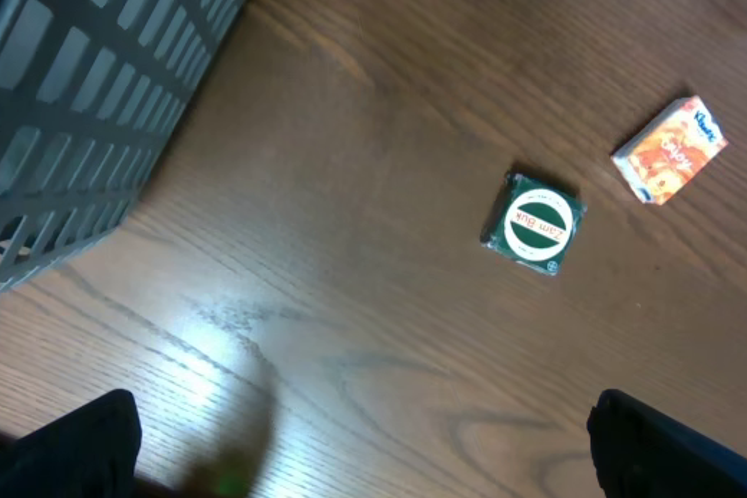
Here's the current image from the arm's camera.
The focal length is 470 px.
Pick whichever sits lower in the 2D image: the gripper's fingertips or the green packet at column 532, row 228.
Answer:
The gripper's fingertips are lower in the 2D image.
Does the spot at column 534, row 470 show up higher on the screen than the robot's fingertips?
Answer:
No.
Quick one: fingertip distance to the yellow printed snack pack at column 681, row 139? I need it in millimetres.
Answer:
The yellow printed snack pack at column 681, row 139 is 391 mm away.
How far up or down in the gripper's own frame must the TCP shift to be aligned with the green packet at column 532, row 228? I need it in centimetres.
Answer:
The up/down move of the end effector in its own frame that lines it up with the green packet at column 532, row 228 is 7.0 cm down.
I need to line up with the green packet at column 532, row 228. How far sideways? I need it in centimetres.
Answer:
13.3 cm to the right, approximately.
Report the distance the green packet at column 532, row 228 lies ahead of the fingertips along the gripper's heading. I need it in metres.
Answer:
Around 0.263 m forward.
